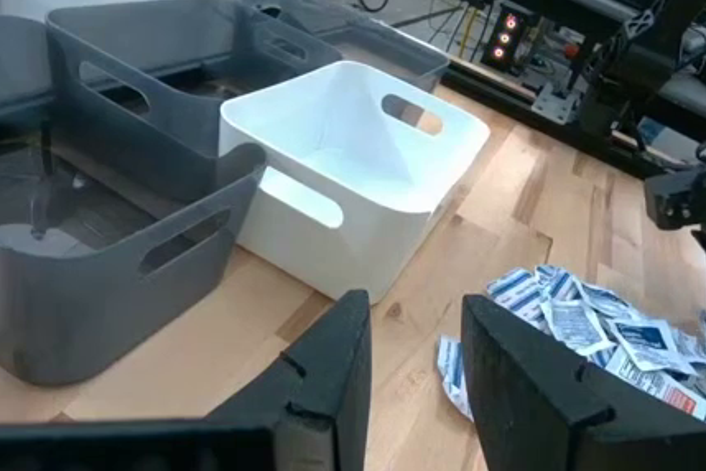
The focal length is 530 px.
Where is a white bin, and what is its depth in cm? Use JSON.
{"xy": [374, 150], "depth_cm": 47.5}
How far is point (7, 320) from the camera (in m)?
0.22
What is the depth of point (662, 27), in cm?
61.1
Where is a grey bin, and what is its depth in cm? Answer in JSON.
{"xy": [37, 214], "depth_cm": 33.5}
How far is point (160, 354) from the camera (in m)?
0.28
